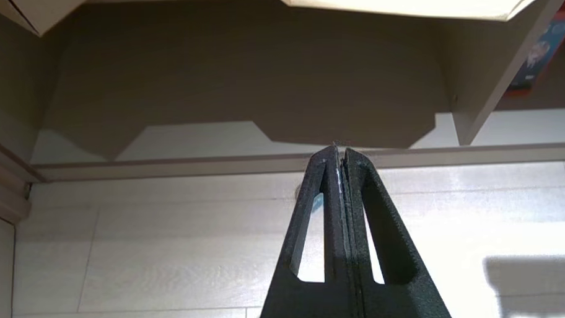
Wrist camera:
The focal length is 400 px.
What distance separates the point at (209, 76) from the camera? Somewhere near 32.3 in.
What distance separates the point at (378, 33) from the camera? Roughly 32.9 in.
Give me the depth of the point at (445, 3). I'd estimate 15.1 in.
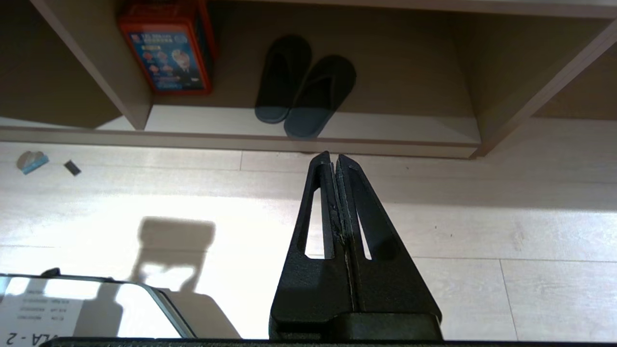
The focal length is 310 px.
What distance separates the point at (116, 303) from the camera? Somewhere near 15.6 in.
What distance separates the dark blue-grey slippers near (301, 89) from the camera? Roughly 30.4 in.
Give me the depth of the point at (290, 121). I'd estimate 28.3 in.
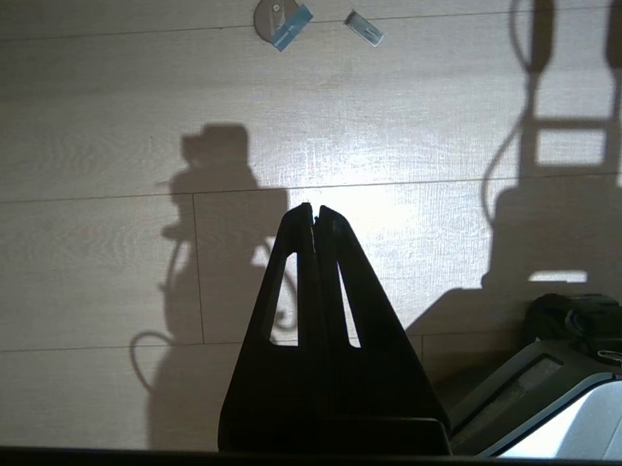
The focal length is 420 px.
What distance separates the pale plank floor near (56, 258) from the camera? Somewhere near 20.6 in.
What distance separates the point at (240, 189) from the camera? Roughly 20.8 in.
Give me the depth of the point at (451, 105). I'd estimate 21.1 in.
